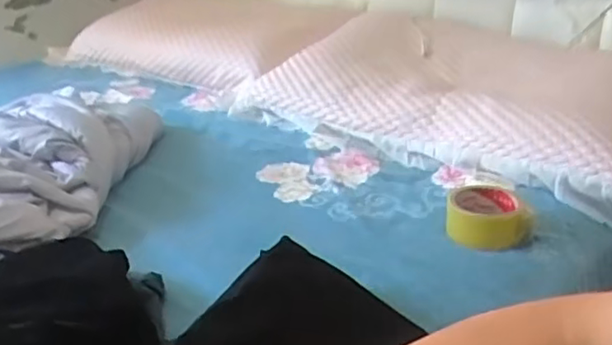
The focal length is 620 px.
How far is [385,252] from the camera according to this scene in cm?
72.5

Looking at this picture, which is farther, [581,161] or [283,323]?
[581,161]

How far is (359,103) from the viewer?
3.520 ft

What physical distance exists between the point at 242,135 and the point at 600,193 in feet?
1.919

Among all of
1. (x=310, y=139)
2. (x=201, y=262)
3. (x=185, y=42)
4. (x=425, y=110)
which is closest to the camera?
(x=201, y=262)

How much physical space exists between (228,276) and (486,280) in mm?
287

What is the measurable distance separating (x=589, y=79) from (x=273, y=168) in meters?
0.508

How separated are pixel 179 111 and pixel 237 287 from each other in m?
0.773

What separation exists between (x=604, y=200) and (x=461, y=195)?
19.6cm

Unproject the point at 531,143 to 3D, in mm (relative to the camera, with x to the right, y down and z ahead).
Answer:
(305, -40, 834)

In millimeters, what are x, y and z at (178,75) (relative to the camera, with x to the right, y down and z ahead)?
(-313, -238, 1518)

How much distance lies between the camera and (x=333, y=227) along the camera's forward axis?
0.785 m

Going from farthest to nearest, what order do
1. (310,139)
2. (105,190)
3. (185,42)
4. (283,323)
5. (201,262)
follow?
(185,42)
(310,139)
(105,190)
(201,262)
(283,323)

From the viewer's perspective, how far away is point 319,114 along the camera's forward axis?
3.549 feet

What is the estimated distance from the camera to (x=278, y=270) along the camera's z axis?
1.853 feet

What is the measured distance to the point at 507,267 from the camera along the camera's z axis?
690 mm

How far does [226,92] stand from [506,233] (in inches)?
30.33

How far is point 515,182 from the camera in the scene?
0.862 m

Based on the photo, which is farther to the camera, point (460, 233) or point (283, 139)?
point (283, 139)

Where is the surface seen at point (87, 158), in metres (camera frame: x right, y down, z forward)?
(-0.308, -0.020, 0.871)

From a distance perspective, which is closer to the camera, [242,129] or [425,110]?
[425,110]

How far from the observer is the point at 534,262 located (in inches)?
27.23

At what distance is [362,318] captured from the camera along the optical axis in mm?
547
